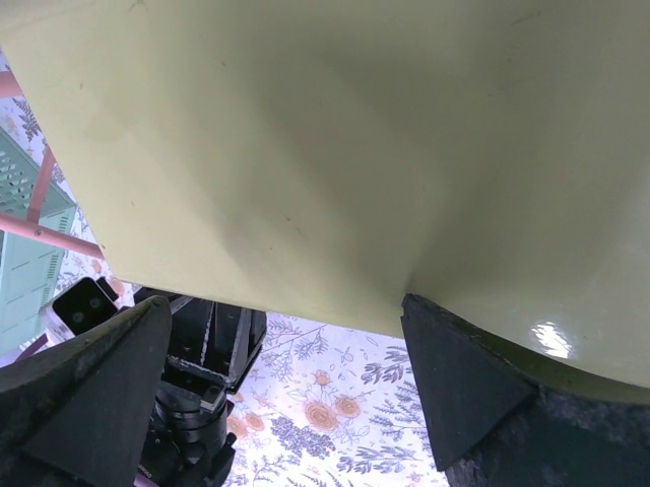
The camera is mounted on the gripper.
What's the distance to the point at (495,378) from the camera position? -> 8.5 cm.
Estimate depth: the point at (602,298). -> 12.6 cm.
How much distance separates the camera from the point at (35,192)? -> 36.3 cm.
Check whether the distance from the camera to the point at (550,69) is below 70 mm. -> No.
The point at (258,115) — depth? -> 14.0 cm.
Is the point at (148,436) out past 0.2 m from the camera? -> Yes.
